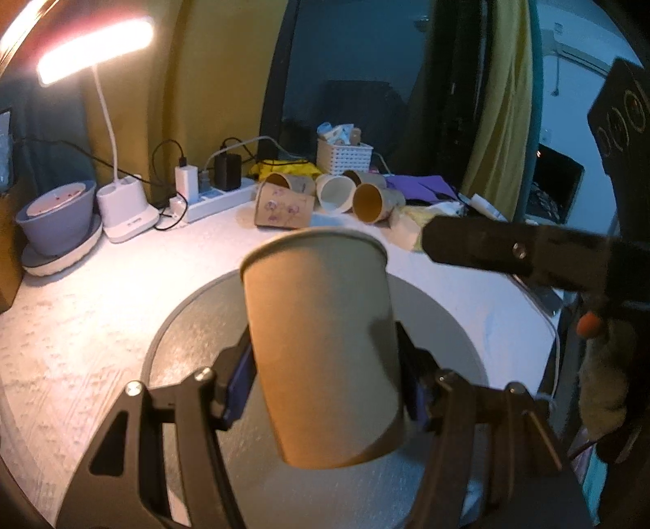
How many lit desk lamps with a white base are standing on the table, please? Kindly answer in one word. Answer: One
how far is it the spot at (168, 245) to the cup at pixel (325, 343)
A rough figure will do. Spell it out. Answer: Thirty-three centimetres
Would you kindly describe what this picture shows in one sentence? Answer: A gripper holds a plain paper cup above a round grey surface on a white table, with more paper cups, a power strip, a pot and a lit lamp in the background.
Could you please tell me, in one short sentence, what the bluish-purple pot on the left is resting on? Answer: The bluish-purple pot is resting on a white saucer.
